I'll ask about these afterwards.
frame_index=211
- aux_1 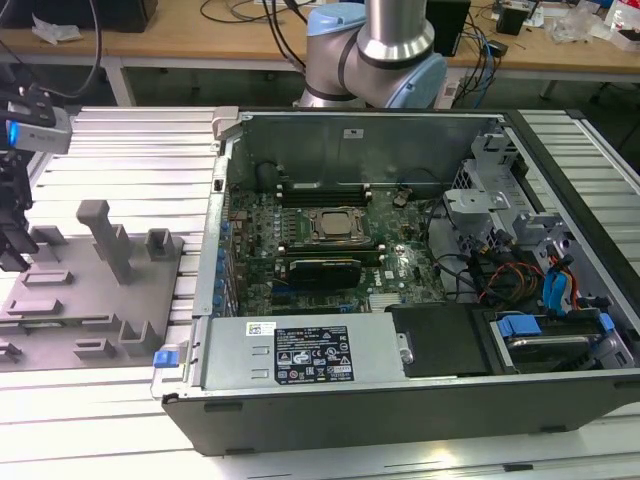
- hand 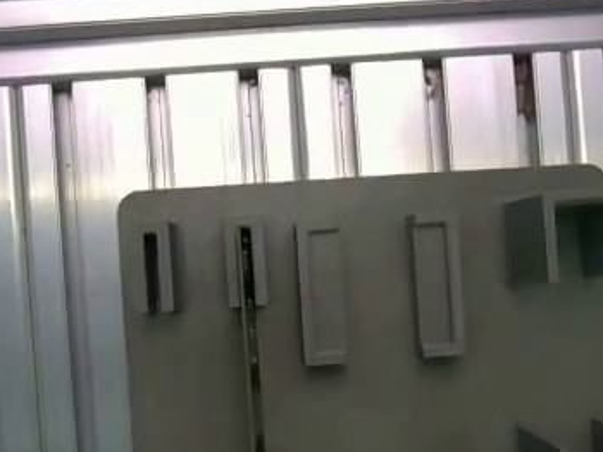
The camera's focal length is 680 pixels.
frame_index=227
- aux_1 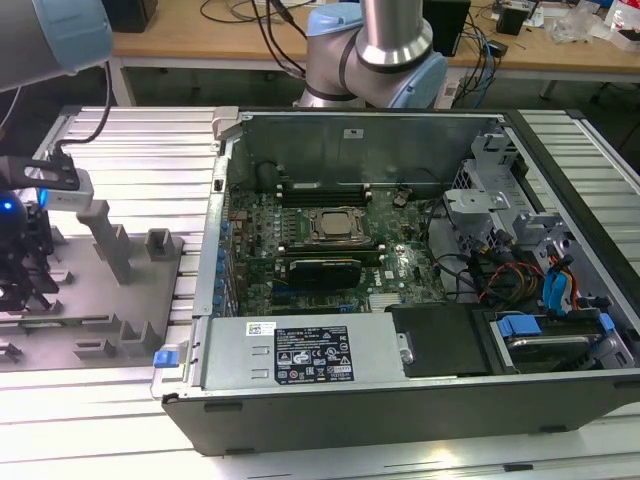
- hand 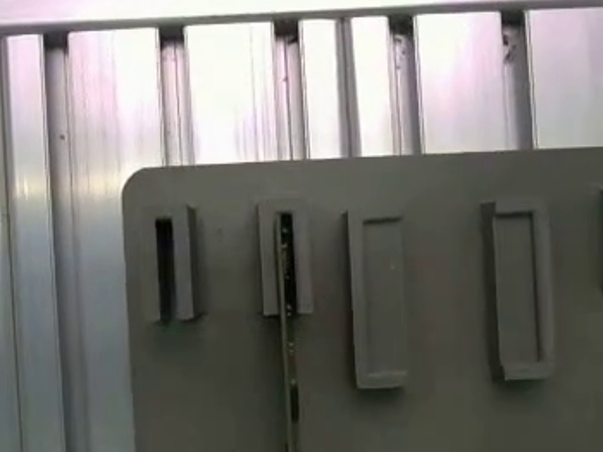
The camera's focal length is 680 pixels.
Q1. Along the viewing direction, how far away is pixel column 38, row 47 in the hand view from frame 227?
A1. 23.4cm

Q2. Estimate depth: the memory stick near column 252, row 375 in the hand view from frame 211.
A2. 27.7cm

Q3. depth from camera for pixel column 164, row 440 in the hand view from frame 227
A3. 22.0cm

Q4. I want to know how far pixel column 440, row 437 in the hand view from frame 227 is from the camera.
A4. 22.6cm

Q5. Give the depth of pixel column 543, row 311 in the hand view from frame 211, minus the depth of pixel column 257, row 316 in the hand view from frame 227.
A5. 6.5cm

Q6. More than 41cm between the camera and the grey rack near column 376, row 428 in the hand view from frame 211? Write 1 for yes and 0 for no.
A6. 0

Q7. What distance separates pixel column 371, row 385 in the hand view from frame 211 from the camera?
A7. 28.1cm

